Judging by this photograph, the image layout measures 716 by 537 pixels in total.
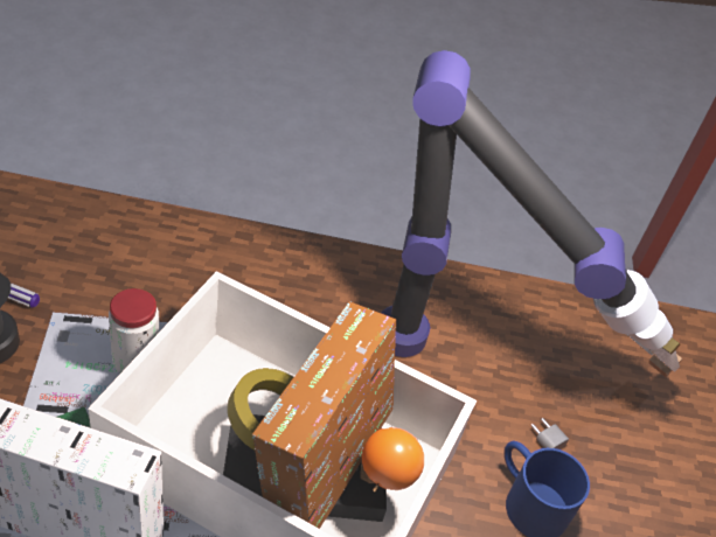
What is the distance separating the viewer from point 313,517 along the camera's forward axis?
3.204 feet

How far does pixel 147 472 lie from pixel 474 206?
7.175 ft

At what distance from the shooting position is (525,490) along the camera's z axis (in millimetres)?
1066

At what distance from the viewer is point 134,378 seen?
105.9 cm

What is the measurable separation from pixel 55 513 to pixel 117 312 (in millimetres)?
261

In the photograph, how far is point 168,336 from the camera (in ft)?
3.599

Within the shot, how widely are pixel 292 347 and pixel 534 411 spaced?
13.90 inches

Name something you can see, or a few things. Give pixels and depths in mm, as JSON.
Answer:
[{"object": "mug", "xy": [550, 485], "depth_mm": 1149}, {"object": "box", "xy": [27, 468], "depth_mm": 895}, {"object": "charger", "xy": [550, 437], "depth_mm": 1186}, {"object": "jar", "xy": [131, 325], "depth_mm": 1101}]

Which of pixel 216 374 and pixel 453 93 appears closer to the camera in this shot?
pixel 453 93

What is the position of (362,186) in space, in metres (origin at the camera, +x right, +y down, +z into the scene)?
(0.016, -0.275, 2.935)

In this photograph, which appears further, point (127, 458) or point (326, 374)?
point (326, 374)

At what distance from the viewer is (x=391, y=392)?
1098 millimetres

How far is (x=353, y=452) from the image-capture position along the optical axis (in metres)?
1.032

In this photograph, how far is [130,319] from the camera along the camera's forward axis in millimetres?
1099

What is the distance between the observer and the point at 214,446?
1.124 meters

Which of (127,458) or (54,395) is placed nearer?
(127,458)

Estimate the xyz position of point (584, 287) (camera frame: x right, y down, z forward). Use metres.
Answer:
(0.267, 0.023, 1.041)

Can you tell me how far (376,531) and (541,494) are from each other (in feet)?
0.744
